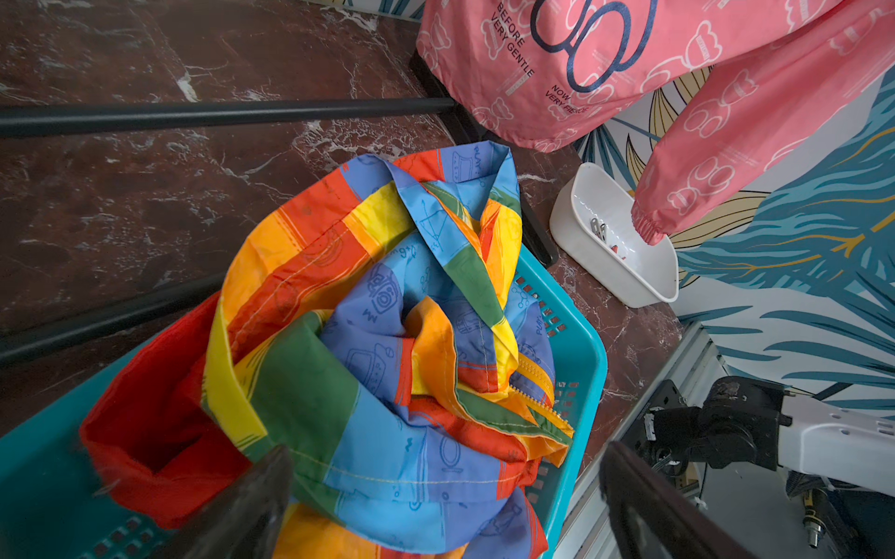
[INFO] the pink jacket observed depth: 305 millimeters
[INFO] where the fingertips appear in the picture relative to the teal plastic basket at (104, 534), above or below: above
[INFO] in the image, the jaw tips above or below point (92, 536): above
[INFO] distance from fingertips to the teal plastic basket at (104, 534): 215 millimeters
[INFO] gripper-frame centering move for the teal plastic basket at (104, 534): 186 millimeters left; 105 millimeters down
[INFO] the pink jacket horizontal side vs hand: right
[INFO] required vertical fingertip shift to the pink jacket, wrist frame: 123 millimeters up
